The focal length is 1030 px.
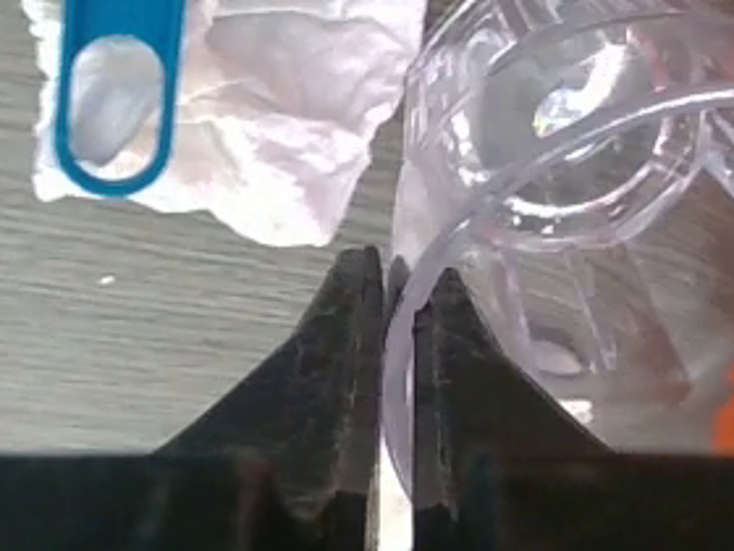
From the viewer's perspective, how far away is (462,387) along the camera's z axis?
0.319 ft

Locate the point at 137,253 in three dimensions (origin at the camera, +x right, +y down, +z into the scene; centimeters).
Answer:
(-4.7, -0.5, 21.6)

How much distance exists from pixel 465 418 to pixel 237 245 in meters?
0.135

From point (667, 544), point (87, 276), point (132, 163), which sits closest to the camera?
point (667, 544)

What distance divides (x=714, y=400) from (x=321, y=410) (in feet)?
0.309

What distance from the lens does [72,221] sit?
210mm

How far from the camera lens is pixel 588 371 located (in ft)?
0.561

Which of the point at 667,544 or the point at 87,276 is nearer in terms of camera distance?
the point at 667,544

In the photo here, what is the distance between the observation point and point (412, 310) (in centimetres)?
12.1

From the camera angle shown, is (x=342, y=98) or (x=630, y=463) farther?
(x=342, y=98)

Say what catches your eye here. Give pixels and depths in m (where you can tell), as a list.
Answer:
- scrap (247, 82): 0.186 m
- clear plastic cup (706, 240)

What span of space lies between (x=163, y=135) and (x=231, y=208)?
0.033m

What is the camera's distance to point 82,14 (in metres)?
0.157

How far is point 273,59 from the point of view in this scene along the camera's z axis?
0.613 ft

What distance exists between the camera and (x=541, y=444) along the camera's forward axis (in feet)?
0.277

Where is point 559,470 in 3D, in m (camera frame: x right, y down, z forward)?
(0.006, 0.006, 0.035)

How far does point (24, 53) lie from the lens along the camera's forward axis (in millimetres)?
191
